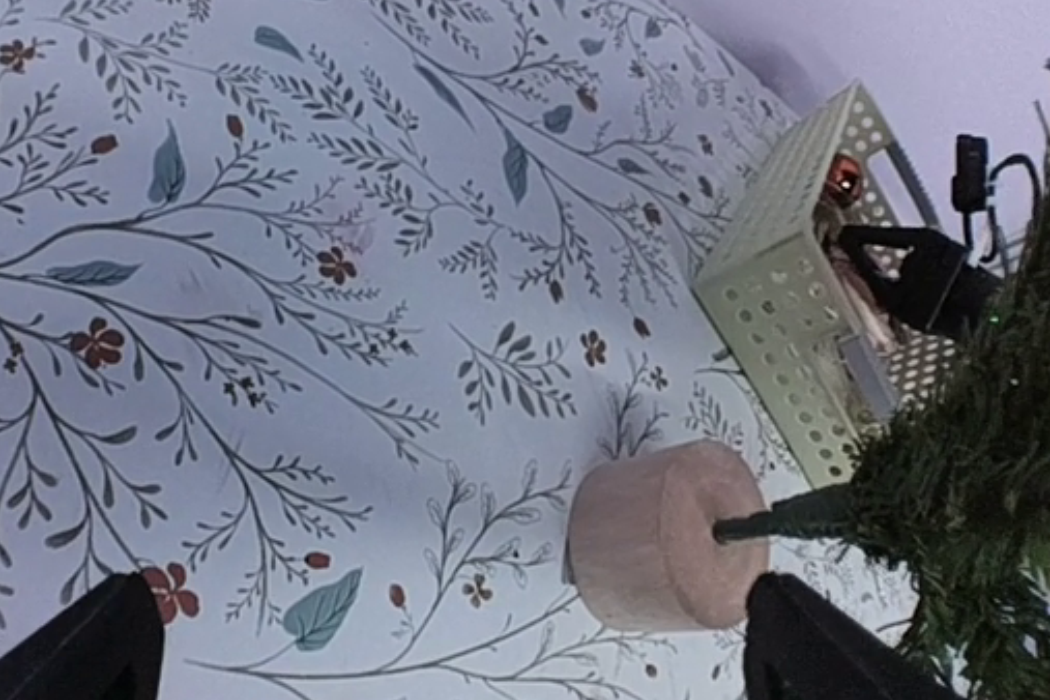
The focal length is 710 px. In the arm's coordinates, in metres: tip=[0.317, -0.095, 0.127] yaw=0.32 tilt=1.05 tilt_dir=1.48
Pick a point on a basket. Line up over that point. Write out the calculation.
Basket: at (767, 284)
Going straight down, the gripper lands at: (213, 599)
Gap right in the image ≈ 0.254 m
Gap up in the image ≈ 0.153 m
Image right, in the arm's axes = (cos(yaw), sin(yaw)) = (cos(0.32), sin(0.32)) = (0.949, 0.315)
Image up, in the arm's axes = (-sin(yaw), cos(yaw)) = (-0.315, 0.949)
Move = gap right × image right + gap up × image up = 0.254 × (0.949, 0.315) + 0.153 × (-0.315, 0.949) = (0.193, 0.225) m
Goal = tip + move = (0.317, -0.095) + (0.193, 0.225) = (0.510, 0.130) m
Distance to move = √(0.193² + 0.225²) = 0.296 m
Lined up to begin with (within 0.02 m)? 0.296 ≥ 0.02, so no
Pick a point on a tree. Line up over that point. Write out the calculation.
Tree: at (982, 491)
Going straight down, the gripper lands at: (213, 599)
Gap right in the image ≈ 0.121 m
Gap up in the image ≈ 0.015 m
Image right, in the arm's axes = (cos(yaw), sin(yaw)) = (cos(0.32), sin(0.32)) = (0.949, 0.315)
Image up, in the arm's axes = (-sin(yaw), cos(yaw)) = (-0.315, 0.949)
Move = gap right × image right + gap up × image up = 0.121 × (0.949, 0.315) + 0.015 × (-0.315, 0.949) = (0.110, 0.052) m
Goal = tip + move = (0.317, -0.095) + (0.110, 0.052) = (0.427, -0.043) m
Distance to move = √(0.110² + 0.052²) = 0.122 m
Lined up to begin with (within 0.02 m)? 0.122 ≥ 0.02, so no
